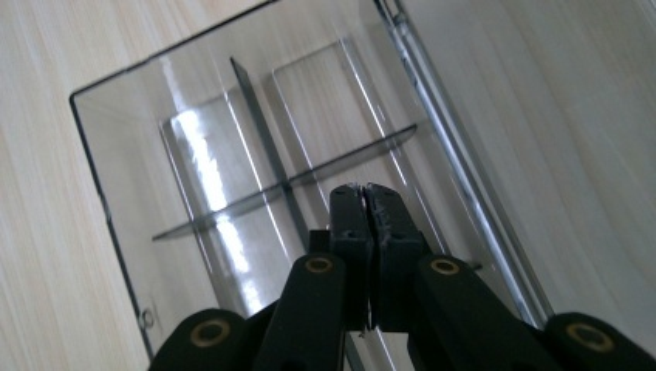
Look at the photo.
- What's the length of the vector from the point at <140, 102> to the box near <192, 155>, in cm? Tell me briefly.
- The 3D distance between the point at <140, 102> and the box near <192, 155> comes to 3.9 cm.
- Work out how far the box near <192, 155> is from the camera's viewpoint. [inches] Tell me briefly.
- Along the camera's viewing axis, the box near <192, 155> is 6.6 in out.
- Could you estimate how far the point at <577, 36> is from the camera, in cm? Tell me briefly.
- In camera coordinates, the point at <577, 36> has a depth of 15.0 cm.
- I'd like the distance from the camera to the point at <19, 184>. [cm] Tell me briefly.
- From where the picture was taken, the point at <19, 184> is about 17.8 cm away.
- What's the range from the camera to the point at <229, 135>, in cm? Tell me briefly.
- In this image, the depth of the point at <229, 135> is roughly 16.6 cm.
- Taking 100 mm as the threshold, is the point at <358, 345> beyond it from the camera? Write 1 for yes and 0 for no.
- 1
